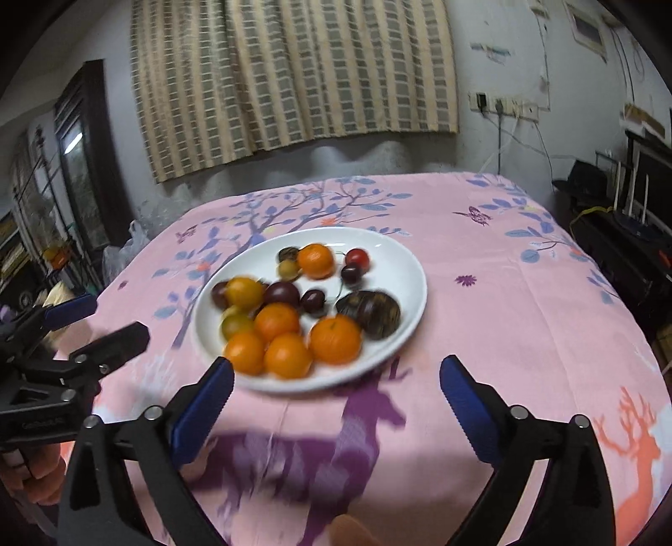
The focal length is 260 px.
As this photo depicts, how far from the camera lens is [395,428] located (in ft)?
0.55

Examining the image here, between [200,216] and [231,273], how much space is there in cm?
38.3

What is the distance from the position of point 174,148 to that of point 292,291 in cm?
113.9

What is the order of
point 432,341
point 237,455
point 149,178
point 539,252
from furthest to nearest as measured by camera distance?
point 149,178, point 539,252, point 432,341, point 237,455

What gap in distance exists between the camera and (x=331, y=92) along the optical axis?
2.414 feet

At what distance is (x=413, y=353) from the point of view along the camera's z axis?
217mm

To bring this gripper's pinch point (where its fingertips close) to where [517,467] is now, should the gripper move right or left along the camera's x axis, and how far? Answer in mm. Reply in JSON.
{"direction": "right", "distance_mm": 45}

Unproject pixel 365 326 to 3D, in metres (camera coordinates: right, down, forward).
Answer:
(0.023, 0.033, 0.213)

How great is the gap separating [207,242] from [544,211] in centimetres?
67.2

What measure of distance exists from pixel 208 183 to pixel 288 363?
1.24m

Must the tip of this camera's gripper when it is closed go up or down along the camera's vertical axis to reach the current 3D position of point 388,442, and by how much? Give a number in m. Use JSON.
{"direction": "down", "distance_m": 0.075}

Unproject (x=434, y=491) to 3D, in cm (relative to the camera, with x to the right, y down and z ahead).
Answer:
(6.5, 13.6, 12.3)

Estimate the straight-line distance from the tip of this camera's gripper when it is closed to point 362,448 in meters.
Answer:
0.09

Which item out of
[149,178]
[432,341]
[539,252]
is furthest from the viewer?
[149,178]

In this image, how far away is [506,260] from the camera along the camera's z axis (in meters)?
0.28

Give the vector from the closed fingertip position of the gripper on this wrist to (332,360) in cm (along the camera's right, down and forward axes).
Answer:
(-0.5, 2.3, 7.1)

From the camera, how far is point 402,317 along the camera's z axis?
0.24 meters

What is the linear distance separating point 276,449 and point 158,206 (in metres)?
1.31

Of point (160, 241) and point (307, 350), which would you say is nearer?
point (307, 350)

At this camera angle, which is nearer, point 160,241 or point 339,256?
point 339,256

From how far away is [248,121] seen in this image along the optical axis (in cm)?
78.8

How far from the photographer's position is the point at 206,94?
0.72 metres

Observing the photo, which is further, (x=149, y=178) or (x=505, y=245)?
(x=149, y=178)

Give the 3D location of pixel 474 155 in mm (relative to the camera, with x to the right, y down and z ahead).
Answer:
(572, -548, 870)

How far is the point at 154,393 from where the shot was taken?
0.21 metres

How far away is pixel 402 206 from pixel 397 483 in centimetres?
44.1

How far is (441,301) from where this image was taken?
0.26 m
